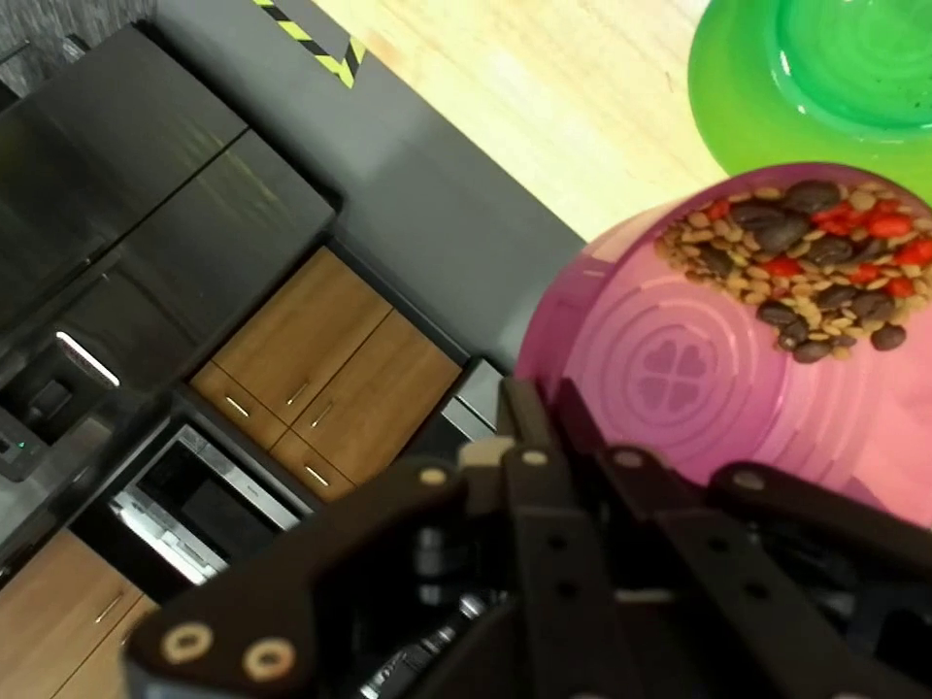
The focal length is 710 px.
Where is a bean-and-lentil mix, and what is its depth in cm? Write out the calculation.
Pixel: (820, 250)
Edge pixels: (766, 323), (872, 183)
Size in the image = √((872 - 766)² + (323 - 183)²) = 176 px
Actual size ≈ 4.4 cm
Depth = focal length × actual size / size in the image = 710 × 4.4 / 176 = 17.8 cm
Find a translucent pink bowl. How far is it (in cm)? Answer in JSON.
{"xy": [863, 423], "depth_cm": 19.8}
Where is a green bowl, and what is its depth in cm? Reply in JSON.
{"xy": [876, 85], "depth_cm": 27.7}
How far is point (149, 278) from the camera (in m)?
2.155
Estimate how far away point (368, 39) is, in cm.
42.1
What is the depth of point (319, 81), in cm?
204.5
